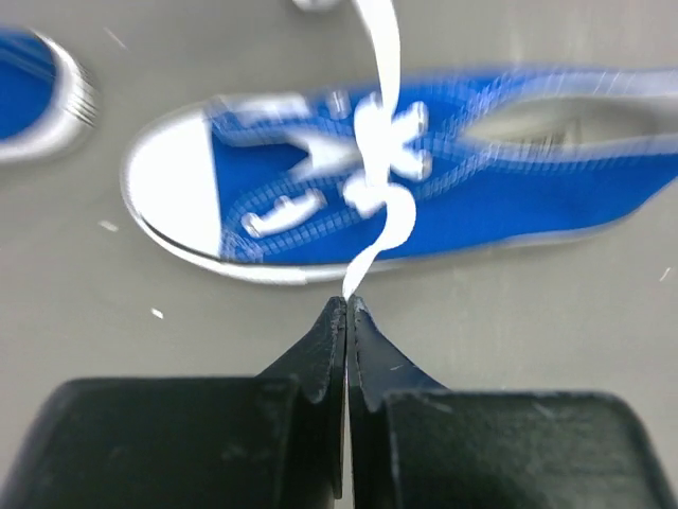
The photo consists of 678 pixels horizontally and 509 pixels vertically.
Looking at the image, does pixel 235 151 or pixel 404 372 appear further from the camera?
pixel 235 151

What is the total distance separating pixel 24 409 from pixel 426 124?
1.017 feet

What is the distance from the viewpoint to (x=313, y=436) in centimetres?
4.7

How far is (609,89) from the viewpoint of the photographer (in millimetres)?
142

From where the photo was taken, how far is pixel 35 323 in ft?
0.878

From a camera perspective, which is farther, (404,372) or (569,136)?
(569,136)

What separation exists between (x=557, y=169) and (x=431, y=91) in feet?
0.194

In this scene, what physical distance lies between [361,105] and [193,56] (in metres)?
0.139

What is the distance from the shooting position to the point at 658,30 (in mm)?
197

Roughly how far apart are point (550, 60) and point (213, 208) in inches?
7.21

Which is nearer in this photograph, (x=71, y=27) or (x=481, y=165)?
(x=481, y=165)

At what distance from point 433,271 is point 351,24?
0.141 m

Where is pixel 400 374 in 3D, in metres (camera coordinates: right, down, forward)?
(0.011, 0.023, 0.081)

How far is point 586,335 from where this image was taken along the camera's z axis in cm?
20.8

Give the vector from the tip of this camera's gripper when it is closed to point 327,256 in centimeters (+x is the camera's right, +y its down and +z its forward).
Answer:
(-0.9, -1.9, 5.3)

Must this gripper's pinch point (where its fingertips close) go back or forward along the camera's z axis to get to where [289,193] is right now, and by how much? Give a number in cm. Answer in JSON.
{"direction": "forward", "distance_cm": 4.2}

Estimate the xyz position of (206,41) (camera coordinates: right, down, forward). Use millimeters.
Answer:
(-81, -124, 238)

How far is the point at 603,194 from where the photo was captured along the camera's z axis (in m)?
0.164

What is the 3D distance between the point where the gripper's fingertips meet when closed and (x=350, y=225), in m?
0.058

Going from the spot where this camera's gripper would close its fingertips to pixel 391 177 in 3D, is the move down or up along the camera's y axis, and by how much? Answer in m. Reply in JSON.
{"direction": "up", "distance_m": 0.050}

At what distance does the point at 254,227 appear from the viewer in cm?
19.8

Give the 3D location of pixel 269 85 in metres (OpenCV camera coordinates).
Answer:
(-0.042, -0.096, 0.233)

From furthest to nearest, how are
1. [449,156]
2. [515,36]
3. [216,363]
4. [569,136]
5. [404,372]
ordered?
[216,363]
[515,36]
[569,136]
[449,156]
[404,372]

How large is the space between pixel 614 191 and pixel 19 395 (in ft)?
1.186

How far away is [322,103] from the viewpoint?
0.166 m

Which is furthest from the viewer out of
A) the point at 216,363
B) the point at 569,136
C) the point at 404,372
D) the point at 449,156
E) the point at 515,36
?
the point at 216,363

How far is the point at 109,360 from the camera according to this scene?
0.849ft
